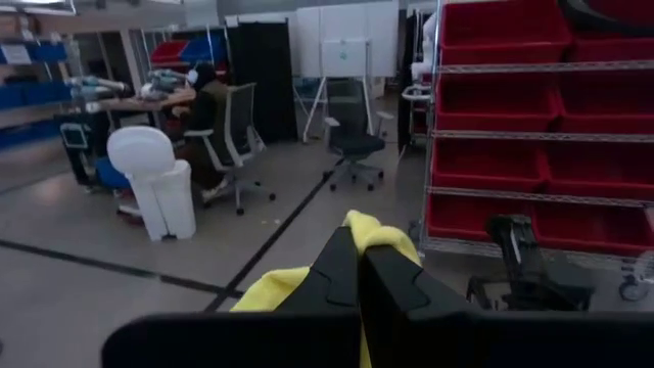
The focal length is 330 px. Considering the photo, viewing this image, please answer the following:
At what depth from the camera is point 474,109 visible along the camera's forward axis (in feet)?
6.045

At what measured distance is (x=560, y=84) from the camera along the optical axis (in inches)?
66.86

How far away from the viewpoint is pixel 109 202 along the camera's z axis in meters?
3.670

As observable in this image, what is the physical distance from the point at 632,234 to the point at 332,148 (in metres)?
2.742

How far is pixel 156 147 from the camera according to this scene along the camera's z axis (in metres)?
2.517

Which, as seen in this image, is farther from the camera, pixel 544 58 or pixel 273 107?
pixel 273 107

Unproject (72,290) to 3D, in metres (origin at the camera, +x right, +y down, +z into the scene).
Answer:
(-1.818, 0.733, 2.312)

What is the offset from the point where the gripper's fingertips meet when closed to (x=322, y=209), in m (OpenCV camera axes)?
(-0.079, 0.199, 3.196)

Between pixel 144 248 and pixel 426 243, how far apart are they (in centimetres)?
227.5

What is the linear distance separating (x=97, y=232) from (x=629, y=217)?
13.207 feet

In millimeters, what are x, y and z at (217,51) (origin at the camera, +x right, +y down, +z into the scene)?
(-1714, -2071, 5032)

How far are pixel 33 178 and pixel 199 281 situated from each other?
11.693 ft

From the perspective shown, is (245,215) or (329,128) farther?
(329,128)

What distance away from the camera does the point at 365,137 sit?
13.140ft

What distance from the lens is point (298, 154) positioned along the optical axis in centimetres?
507.2

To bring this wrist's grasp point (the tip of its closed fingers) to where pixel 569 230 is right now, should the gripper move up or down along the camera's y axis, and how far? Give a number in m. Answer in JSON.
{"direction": "down", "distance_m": 0.230}

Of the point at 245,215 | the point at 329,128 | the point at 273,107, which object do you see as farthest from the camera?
the point at 273,107

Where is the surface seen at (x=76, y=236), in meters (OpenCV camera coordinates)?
(-2.319, 0.453, 2.998)

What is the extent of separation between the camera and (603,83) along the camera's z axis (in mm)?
1652

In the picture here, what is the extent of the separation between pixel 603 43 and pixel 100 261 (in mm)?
3525

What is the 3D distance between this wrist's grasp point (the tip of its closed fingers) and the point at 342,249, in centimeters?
2.3

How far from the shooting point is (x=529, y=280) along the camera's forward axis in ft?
1.839

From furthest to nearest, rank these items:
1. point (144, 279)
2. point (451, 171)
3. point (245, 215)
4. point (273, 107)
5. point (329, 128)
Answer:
point (273, 107), point (329, 128), point (245, 215), point (144, 279), point (451, 171)

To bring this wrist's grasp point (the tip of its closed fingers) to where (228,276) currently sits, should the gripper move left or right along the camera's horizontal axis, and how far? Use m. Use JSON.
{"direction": "left", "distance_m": 0.736}

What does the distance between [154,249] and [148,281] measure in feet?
1.417

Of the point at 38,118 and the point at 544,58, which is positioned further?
the point at 38,118

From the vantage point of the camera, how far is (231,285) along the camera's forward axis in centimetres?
228.2
